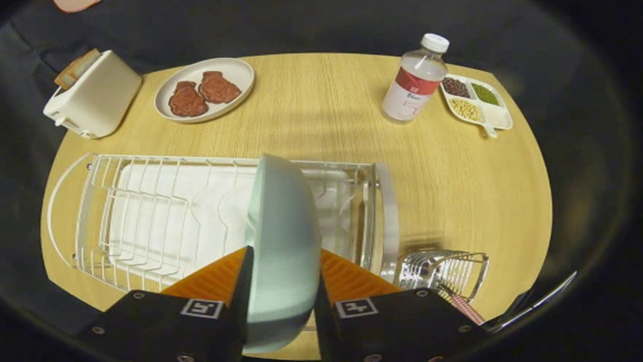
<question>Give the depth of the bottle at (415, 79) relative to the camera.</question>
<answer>approx. 22.3 cm</answer>
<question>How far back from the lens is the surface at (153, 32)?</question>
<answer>approx. 24.8 cm</answer>
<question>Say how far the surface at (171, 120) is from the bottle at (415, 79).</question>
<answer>approx. 36.8 cm</answer>
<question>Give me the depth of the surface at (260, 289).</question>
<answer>approx. 8.6 cm</answer>
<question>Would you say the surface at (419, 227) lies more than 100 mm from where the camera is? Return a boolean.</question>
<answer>true</answer>
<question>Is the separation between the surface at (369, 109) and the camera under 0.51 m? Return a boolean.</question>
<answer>true</answer>
